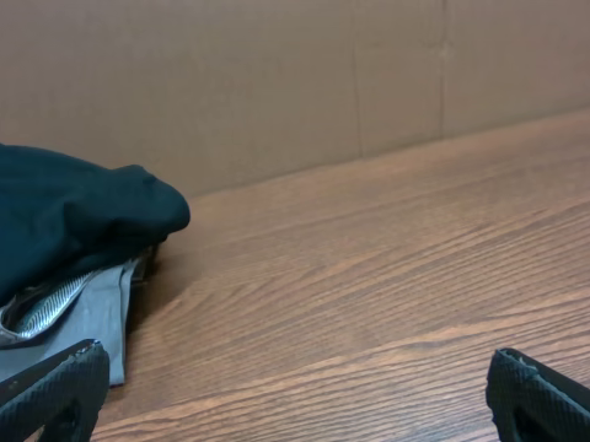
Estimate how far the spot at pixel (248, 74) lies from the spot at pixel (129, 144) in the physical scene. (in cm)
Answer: Close to 19.2 cm.
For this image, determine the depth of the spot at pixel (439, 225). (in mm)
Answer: Approximately 438 mm.
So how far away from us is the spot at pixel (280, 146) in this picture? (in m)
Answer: Roughly 0.606 m.
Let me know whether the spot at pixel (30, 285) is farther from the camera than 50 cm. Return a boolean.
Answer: False
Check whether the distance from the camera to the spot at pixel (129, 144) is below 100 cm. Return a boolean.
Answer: True
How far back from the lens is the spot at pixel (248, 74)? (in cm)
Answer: About 54.7 cm.
